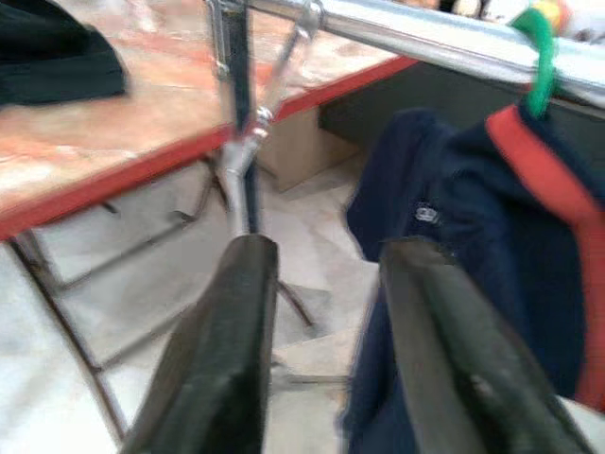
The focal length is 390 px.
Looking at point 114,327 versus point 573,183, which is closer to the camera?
point 573,183

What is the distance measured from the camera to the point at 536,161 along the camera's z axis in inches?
5.10

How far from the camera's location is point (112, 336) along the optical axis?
893mm

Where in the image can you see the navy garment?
(473, 246)

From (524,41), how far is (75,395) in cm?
97.5

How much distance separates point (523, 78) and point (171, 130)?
0.227 metres

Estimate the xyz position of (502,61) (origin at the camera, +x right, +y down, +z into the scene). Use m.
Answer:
(0.068, -0.057, 0.131)

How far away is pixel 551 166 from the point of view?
12.7cm

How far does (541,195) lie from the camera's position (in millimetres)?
132

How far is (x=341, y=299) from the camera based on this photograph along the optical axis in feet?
3.342

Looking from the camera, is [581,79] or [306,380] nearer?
[581,79]

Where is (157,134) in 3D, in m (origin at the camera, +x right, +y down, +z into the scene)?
(-0.107, -0.066, 0.272)

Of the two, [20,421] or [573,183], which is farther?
[20,421]

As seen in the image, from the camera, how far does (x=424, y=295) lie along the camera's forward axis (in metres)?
0.071

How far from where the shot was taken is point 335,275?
1.074 meters

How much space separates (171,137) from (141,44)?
0.617ft

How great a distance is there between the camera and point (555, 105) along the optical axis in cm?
12.6

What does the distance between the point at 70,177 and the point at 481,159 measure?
0.241 metres
